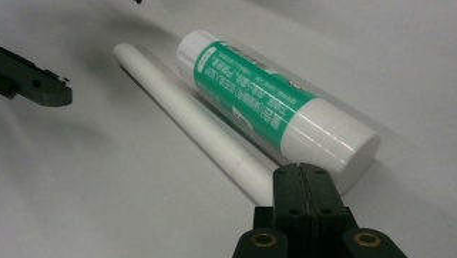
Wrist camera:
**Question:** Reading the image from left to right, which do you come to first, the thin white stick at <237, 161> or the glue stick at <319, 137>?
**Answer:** the thin white stick

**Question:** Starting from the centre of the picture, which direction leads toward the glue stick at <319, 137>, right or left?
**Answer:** right

